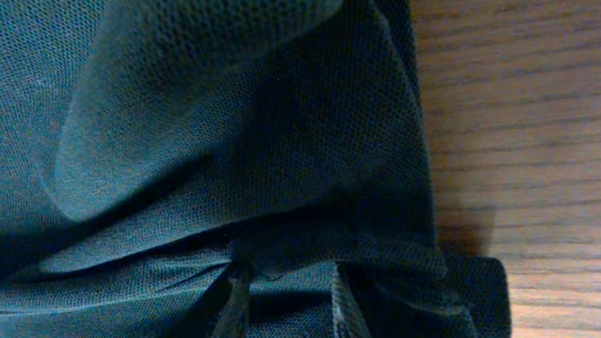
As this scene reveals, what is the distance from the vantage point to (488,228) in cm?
8.6

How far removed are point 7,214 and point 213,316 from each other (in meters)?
0.094

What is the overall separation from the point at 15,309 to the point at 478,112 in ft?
0.529

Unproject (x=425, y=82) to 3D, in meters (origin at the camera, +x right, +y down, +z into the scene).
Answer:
(0.028, -0.019, 0.072)

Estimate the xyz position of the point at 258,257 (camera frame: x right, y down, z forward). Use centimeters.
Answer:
(-1.1, 2.4, 8.8)

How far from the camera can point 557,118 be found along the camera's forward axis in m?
0.071

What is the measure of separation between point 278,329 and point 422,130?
0.072 meters

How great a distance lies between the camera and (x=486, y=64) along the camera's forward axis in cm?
6.9

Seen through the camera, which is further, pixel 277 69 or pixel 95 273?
pixel 95 273

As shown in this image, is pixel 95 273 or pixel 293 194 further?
pixel 95 273

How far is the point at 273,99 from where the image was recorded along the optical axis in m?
0.074

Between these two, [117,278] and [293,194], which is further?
[117,278]

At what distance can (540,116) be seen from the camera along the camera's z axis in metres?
0.072

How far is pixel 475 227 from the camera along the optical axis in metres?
0.086

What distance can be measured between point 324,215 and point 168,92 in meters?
0.047

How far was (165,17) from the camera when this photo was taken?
52mm

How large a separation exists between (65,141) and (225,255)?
5.2 centimetres

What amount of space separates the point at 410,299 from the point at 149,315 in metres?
0.091

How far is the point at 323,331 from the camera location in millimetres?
98

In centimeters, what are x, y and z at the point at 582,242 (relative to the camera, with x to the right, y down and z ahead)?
(7.1, 1.8, 8.3)

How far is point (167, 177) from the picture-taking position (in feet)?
0.281
